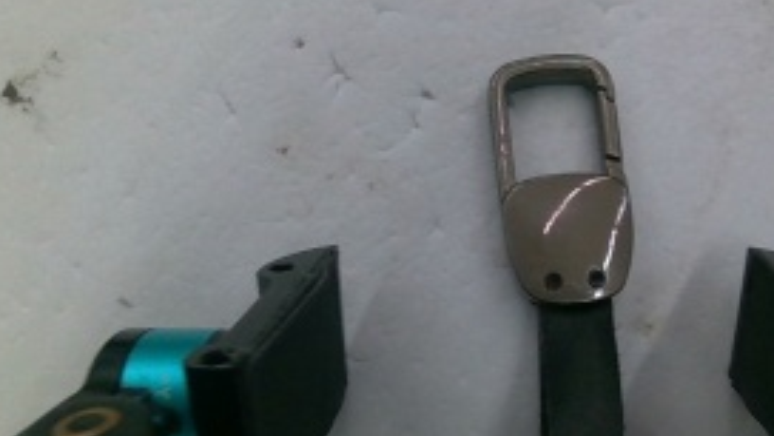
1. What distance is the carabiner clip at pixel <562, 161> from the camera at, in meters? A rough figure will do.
It's 0.11 metres away.
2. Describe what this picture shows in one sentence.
A shiny dark metal clip attached to a black strap lies on a scuffed white surface, with black gripper fingers at the lower left and right edge.
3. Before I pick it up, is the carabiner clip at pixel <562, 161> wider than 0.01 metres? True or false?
True
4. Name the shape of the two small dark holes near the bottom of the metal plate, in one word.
Round
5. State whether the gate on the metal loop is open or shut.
It is shut.
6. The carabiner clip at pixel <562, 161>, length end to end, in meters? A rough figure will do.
It's 0.04 metres long.
